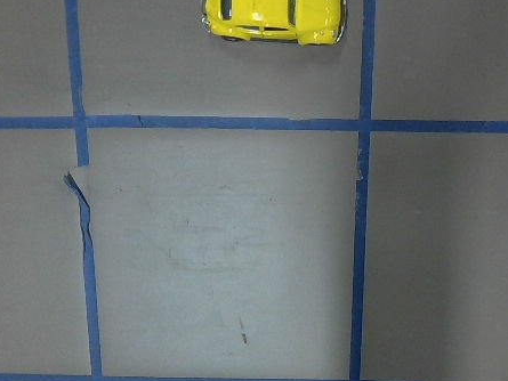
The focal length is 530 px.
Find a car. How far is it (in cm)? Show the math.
Position in the image: (273, 10)
Edge pixels: (203, 5), (345, 14)
Apparent span = √((345 - 203)² + (14 - 5)²) = 142 px
Actual span ≈ 11.2 cm
Distance from the camera = focal length · actual span / apparent span = 530 · 11.2 / 142 = 41.8 cm
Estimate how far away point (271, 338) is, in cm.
49.1
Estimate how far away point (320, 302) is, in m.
0.483
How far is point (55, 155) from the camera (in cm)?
45.6
